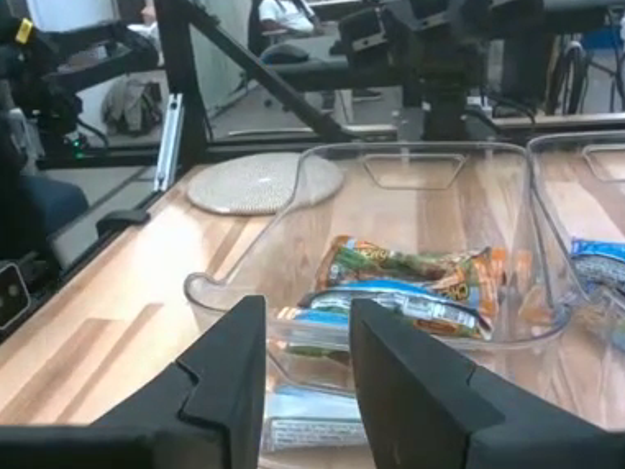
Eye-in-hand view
How far is point (346, 136) from me, looking through this camera? Measure in mm. Tell me briefly. Maybe 750 mm.
Estimate the distance from the camera to point (361, 251). Measure in mm. Tell me briefly. It's roughly 424 mm from the lens.
How far does the camera sit from point (478, 392)? Measure in mm. Tell me briefly. 68 mm from the camera.
